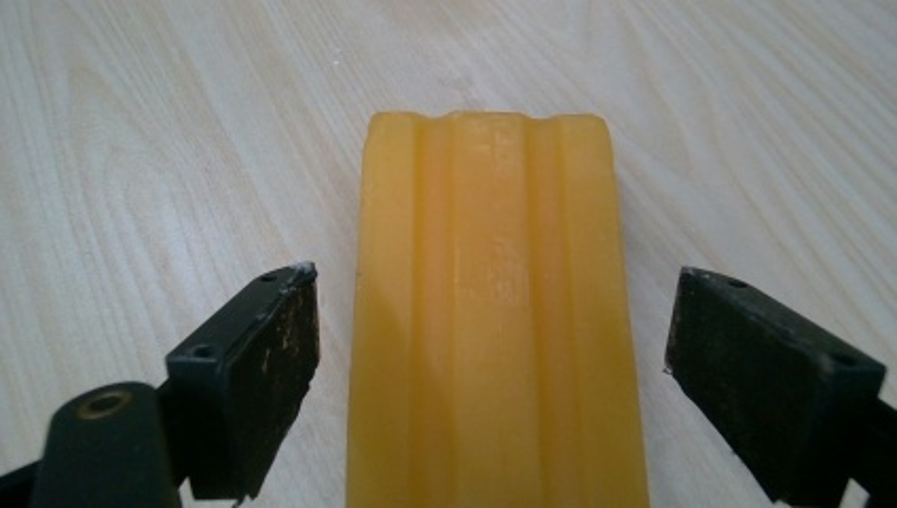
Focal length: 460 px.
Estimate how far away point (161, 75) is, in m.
0.17
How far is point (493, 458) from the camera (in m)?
0.10
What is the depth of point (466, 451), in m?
0.10
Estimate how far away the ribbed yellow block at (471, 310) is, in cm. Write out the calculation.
Physical size ≈ 6.8 cm
Edge pixels: (356, 310), (627, 310)
Size in pixels = 627 - 356 = 271 px
Distance = focal length * physical size / size in pixels = 460 * 6.8 / 271 = 11.5 cm
